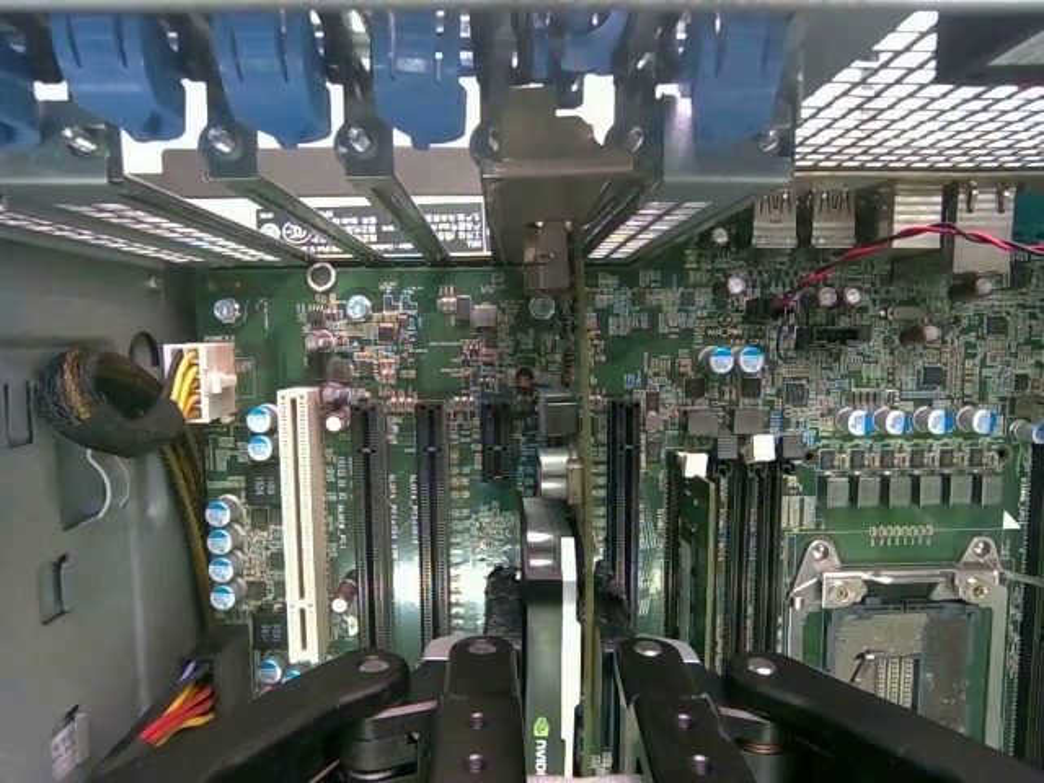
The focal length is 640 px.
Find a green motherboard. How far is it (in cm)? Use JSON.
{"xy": [459, 327], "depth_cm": 20.6}
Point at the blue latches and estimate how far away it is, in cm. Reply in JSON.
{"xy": [416, 74], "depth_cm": 8.2}
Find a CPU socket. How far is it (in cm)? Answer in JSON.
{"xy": [889, 612], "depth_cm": 21.6}
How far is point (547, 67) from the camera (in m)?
0.092
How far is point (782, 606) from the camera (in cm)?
21.5
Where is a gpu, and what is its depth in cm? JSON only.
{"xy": [555, 620], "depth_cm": 12.9}
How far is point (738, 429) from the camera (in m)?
0.208
